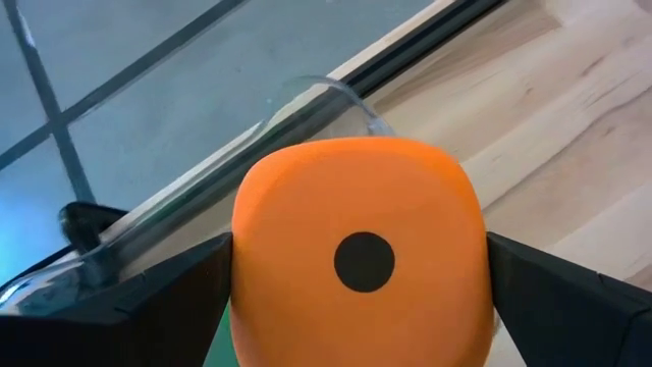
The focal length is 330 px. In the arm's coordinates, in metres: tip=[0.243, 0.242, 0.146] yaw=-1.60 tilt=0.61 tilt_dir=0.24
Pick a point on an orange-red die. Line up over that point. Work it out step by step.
Orange-red die: at (357, 205)
Where the gripper would land: (359, 243)
Error right in the image ~ 0.001 m
Error up in the image ~ 0.010 m
Image right, in the arm's axes = (cos(yaw), sin(yaw)) = (cos(-1.60), sin(-1.60)) = (-0.029, -1.000)
Image up, in the arm's axes = (-sin(yaw), cos(yaw)) = (1.000, -0.029)
Move = error right * image right + error up * image up = 0.001 * (-0.029, -1.000) + 0.010 * (1.000, -0.029) = (0.010, -0.001) m
Goal = tip + move = (0.243, 0.242) + (0.010, -0.001) = (0.253, 0.241) m
Length of the move = sqrt(0.010**2 + (-0.001)**2) = 0.010 m
Already lined up (within 0.02 m)? 0.010 < 0.02, so yes
